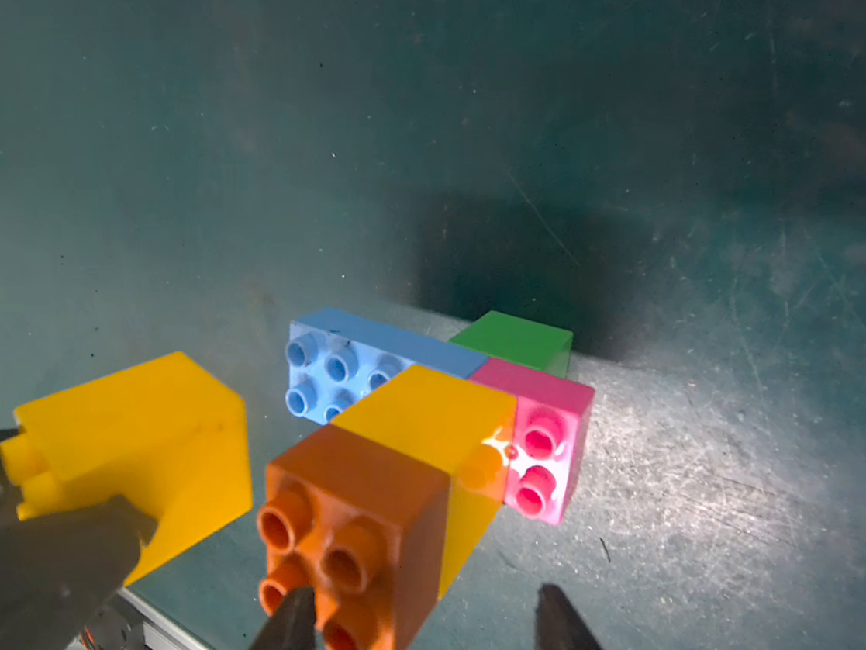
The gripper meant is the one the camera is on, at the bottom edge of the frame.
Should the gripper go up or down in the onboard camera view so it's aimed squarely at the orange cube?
up
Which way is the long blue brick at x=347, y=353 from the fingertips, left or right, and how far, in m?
0.019 to the left
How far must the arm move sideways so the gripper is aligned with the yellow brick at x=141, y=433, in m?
0.057 to the left
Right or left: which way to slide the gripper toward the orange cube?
left
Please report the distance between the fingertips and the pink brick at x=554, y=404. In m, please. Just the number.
0.062
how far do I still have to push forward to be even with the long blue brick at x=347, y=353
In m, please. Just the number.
0.080
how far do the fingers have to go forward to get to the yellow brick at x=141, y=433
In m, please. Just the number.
0.026
